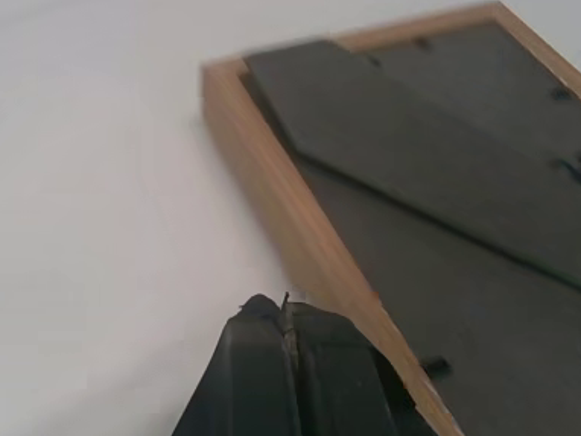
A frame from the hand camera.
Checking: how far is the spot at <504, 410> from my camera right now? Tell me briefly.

I'd estimate 12.9cm.

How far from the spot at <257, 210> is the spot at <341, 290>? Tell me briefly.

Approximately 4.6cm.

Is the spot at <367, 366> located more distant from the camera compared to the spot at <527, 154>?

No

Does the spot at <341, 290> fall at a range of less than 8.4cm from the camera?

No

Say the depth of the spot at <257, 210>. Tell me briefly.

About 17.9cm from the camera.

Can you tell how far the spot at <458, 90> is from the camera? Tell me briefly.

The spot at <458, 90> sits about 19.5cm away.

